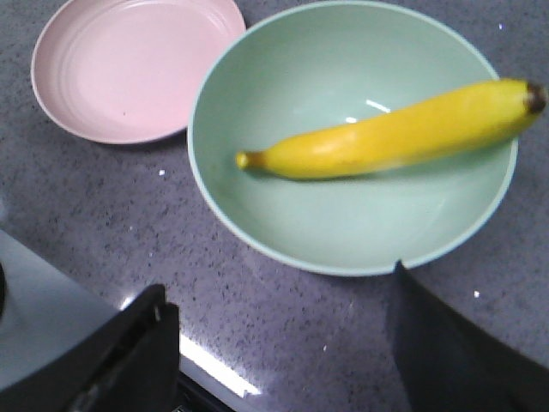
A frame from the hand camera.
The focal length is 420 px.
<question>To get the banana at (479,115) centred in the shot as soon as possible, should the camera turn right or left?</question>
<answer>right</answer>
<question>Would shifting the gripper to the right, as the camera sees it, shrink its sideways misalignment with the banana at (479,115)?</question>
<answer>yes</answer>
